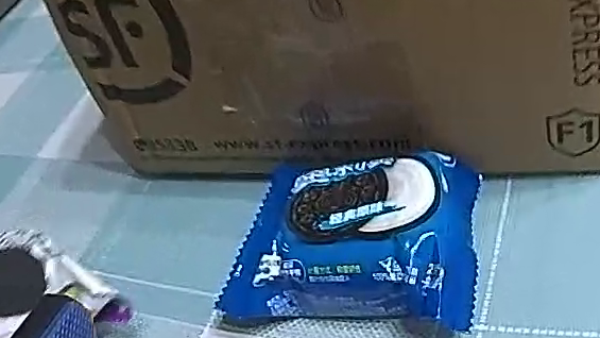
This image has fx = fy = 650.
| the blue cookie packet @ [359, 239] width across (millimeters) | 48 |
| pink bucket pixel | Not found. |
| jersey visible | No. |
